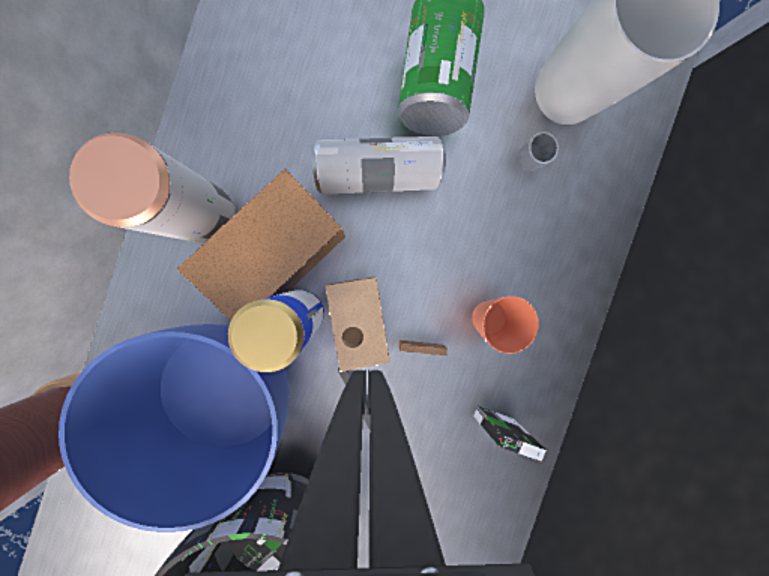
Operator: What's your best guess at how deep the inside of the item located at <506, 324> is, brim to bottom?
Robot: approximately 1.9 inches
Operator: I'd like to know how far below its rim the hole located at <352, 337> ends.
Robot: approximately 0.6 inches
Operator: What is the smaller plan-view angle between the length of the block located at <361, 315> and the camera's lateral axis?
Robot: approximately 81°
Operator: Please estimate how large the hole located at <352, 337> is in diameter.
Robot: approximately 0.9 inches
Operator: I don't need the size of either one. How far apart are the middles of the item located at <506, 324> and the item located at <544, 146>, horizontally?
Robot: approximately 7.9 inches
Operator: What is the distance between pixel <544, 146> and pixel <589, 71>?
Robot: approximately 3.1 inches
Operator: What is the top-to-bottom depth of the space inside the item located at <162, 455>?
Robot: approximately 3.6 inches
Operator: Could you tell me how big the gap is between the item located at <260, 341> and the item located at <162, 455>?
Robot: approximately 0.4 inches
